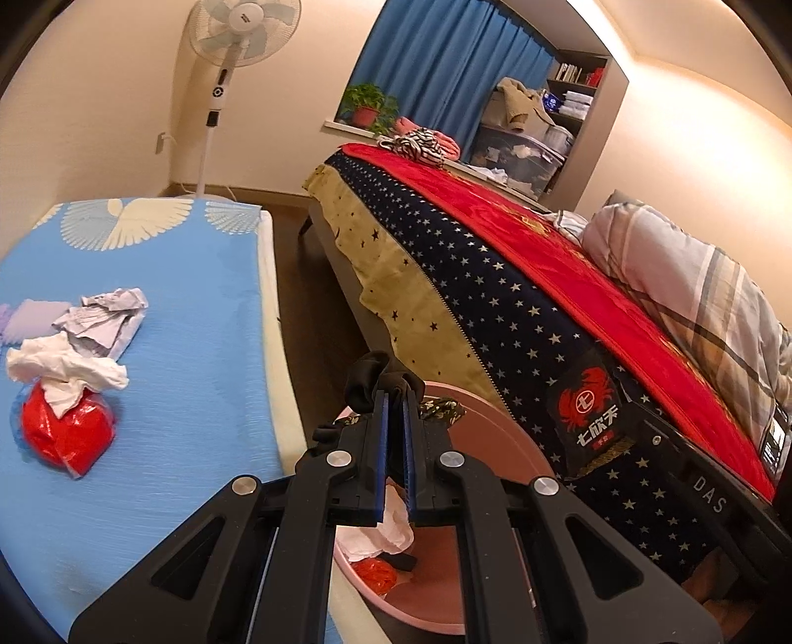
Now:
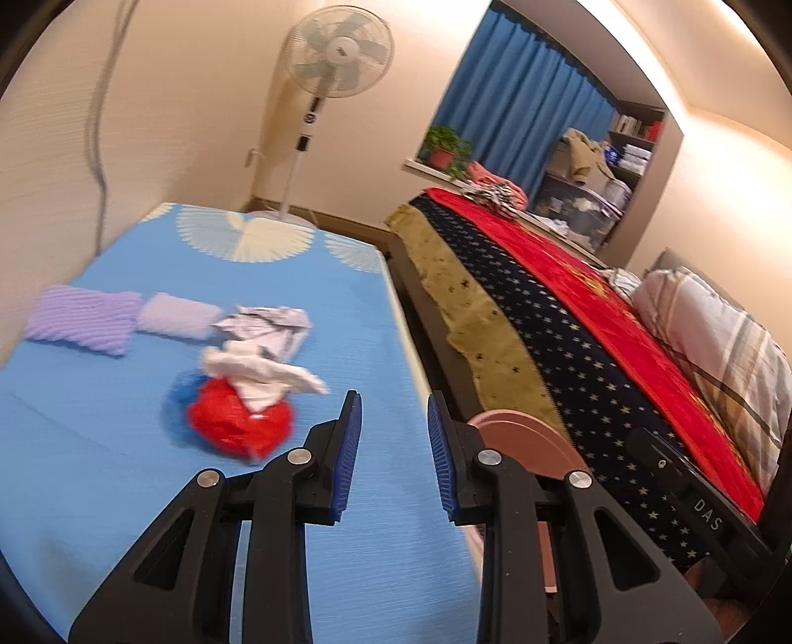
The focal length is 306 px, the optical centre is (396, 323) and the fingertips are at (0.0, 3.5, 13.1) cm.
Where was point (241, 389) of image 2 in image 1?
[45, 391]
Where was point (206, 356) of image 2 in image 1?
[8, 360]
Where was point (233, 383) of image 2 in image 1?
[42, 385]
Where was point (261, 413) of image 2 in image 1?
[67, 417]
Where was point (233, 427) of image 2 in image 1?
[45, 437]
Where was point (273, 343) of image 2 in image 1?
[106, 333]
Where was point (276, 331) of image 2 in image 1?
[111, 319]
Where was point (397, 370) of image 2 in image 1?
[246, 345]
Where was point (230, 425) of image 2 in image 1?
[43, 434]
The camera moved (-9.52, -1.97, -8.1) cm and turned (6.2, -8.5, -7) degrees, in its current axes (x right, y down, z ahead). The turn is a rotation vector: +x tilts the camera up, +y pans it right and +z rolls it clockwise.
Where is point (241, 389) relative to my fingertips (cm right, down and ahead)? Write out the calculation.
Same point in image 1: (45, 391)
Lens distortion: too large to triangulate
Depth by eye ≈ 19.5 cm
Right of the camera ≈ -11.1 cm
Down from the camera ≈ 4.7 cm
From the fingertips = (right, down, depth) − fingertips = (-11.1, 4.7, 19.5) − (0.0, 3.5, 13.1) = (-11.1, 1.2, 6.4) cm
Is that point where the fingertips would close? no
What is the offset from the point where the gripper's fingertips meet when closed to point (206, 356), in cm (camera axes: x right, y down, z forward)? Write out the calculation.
Same point in image 1: (8, 360)
Lens distortion: too large to triangulate
Depth by eye ≈ 17.1 cm
Right of the camera ≈ -12.4 cm
Down from the camera ≈ 2.1 cm
From the fingertips = (right, down, depth) − fingertips = (-12.4, 2.1, 17.1) − (0.0, 3.5, 13.1) = (-12.4, -1.4, 4.0) cm
Is that point where the fingertips would close? no
